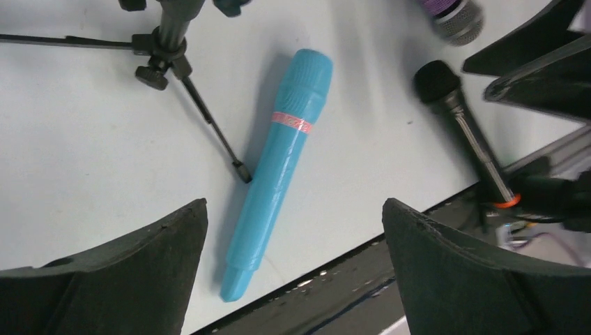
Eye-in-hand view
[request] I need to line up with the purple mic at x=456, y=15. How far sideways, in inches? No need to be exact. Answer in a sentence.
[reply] To be in line with the purple mic at x=456, y=15, the fingertips should slide 7 inches right.
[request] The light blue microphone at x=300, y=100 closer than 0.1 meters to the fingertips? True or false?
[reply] false
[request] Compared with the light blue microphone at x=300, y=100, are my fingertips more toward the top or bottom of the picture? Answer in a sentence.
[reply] The fingertips are nearer the bottom of the picture than the light blue microphone at x=300, y=100.
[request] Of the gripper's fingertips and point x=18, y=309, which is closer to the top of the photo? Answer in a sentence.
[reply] The gripper's fingertips are closer to the top edge than point x=18, y=309.
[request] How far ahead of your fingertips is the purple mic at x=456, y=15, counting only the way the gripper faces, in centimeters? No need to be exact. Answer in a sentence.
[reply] The along-axis distance from the fingertips to the purple mic at x=456, y=15 works out to 27 centimeters.
